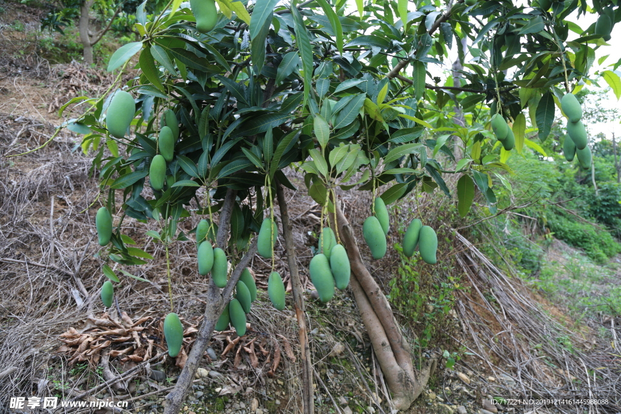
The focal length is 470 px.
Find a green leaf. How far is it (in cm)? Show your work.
Position in the image: (304, 50)
Edges: (295, 6), (305, 105)
Apparent size = √((305 - 295)² + (105 - 6)²) = 100 px
Real size ≈ 23.6 cm
Distance from the camera = focal length · real size / apparent size = 470 · 23.6 / 100 = 110.9 cm
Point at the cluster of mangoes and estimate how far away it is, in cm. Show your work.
Position in the image: (329, 266)
Edges: (327, 301), (330, 228)
Apparent size = √((330 - 327)² + (301 - 228)²) = 73 px
Real size ≈ 17.6 cm
Distance from the camera = focal length · real size / apparent size = 470 · 17.6 / 73 = 113.3 cm
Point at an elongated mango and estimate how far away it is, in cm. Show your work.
Position in the image: (322, 277)
Edges: (320, 253), (324, 303)
Apparent size = √((324 - 320)² + (303 - 253)²) = 50 px
Real size ≈ 12.0 cm
Distance from the camera = focal length · real size / apparent size = 470 · 12.0 / 50 = 112.8 cm
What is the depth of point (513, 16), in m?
1.570
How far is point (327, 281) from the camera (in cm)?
112.3
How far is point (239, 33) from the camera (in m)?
1.398
